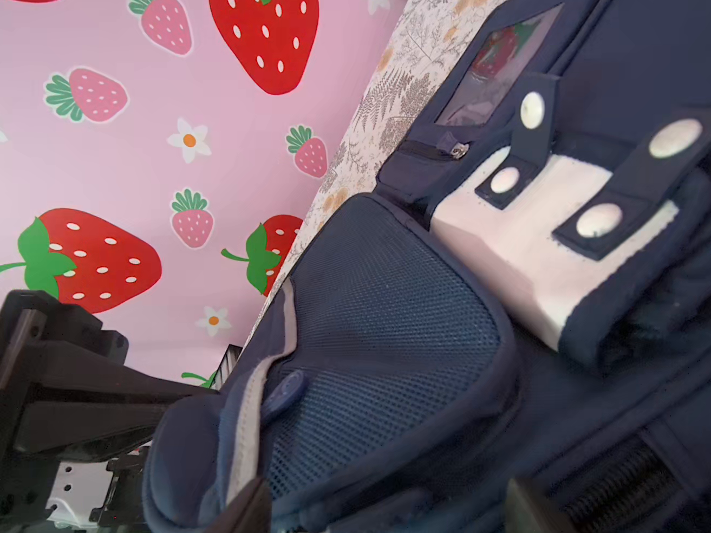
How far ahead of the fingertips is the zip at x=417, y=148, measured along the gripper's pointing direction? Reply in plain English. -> Along the tool axis, the zip at x=417, y=148 sits beyond the tool tip by 24.6 centimetres.
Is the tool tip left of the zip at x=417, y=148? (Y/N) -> Y
